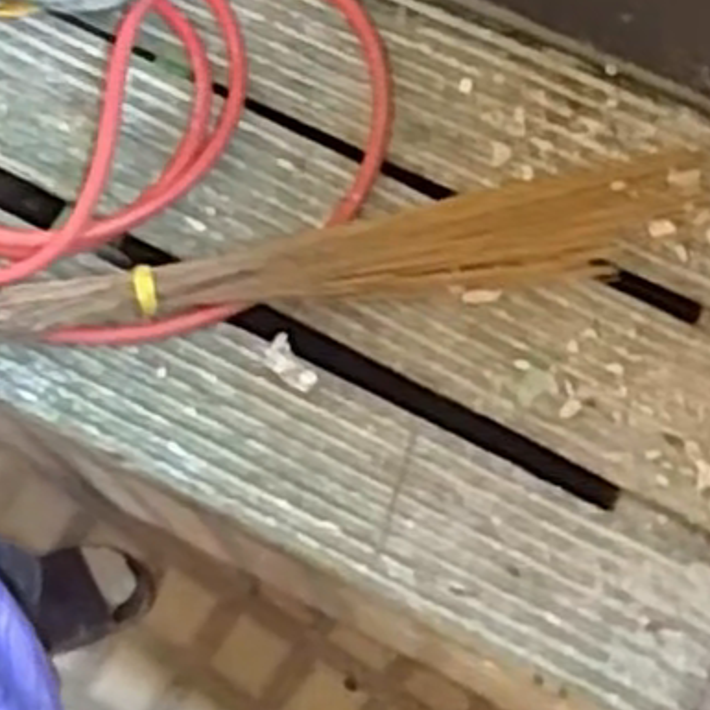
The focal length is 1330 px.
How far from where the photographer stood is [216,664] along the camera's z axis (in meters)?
1.535

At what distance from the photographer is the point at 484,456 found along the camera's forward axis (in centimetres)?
104.9

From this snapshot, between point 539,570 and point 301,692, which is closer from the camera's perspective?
point 539,570

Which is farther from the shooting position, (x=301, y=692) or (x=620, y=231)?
(x=301, y=692)

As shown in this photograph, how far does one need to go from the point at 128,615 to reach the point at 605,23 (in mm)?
855

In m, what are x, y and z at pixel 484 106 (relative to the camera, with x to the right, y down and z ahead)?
(0.106, -0.205, 1.098)

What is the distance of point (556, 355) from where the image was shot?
3.491 feet

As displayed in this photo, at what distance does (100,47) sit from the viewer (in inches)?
44.61

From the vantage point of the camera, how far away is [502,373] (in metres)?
1.064

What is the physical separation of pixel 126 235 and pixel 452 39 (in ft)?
1.035

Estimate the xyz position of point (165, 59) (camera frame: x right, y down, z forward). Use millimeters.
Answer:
(-163, -253, 1130)

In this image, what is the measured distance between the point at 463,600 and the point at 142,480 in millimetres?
270

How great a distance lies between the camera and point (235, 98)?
43.58 inches

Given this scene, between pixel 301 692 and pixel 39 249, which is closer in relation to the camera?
pixel 39 249

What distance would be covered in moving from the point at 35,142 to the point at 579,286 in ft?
1.525

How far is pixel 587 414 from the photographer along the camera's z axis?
3.449 ft

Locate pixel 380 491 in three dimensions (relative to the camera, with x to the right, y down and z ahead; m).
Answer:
(0.020, 0.106, 1.039)

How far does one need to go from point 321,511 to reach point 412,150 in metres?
0.307

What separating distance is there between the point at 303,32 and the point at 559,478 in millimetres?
424

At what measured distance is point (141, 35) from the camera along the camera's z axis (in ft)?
3.687

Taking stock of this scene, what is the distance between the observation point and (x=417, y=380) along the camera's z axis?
106.4cm
